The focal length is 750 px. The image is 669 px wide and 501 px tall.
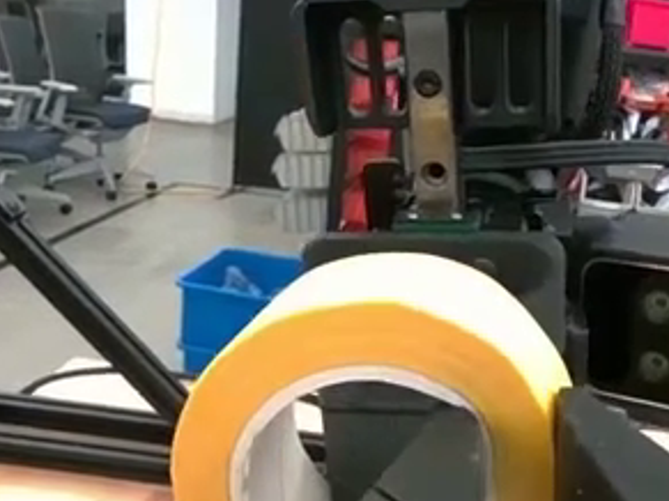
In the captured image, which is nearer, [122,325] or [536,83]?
[536,83]

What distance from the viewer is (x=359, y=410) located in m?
0.134

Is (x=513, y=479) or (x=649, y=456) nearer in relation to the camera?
(x=649, y=456)

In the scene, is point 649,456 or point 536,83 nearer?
point 649,456

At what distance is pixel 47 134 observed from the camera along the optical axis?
13.406 feet

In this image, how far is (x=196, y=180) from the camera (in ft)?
15.404

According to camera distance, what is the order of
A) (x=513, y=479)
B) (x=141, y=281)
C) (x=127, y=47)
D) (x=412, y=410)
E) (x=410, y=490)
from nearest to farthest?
(x=410, y=490) < (x=513, y=479) < (x=412, y=410) < (x=141, y=281) < (x=127, y=47)

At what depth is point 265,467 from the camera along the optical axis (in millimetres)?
117

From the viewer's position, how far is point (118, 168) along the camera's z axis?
480.7 centimetres

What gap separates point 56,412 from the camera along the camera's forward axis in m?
0.631

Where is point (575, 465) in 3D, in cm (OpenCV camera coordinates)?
(2.8, 2.5, 8.3)

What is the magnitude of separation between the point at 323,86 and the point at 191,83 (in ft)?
15.898

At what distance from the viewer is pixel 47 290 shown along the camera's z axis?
0.545m

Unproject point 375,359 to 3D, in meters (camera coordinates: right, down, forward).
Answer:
(0.006, 0.015, 0.100)

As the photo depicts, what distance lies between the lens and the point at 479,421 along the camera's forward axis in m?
0.091

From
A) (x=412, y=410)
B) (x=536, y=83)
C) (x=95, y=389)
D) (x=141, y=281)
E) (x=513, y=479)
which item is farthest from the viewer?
(x=141, y=281)

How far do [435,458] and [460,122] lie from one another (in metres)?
0.108

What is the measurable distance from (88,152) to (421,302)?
4.965 metres

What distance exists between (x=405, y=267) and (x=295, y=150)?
2547 mm

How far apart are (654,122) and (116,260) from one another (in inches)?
94.73

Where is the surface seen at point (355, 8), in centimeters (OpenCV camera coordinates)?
(0.5, -5.4, 17.1)

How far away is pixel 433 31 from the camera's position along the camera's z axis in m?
0.164

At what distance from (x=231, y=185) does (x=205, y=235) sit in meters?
0.716
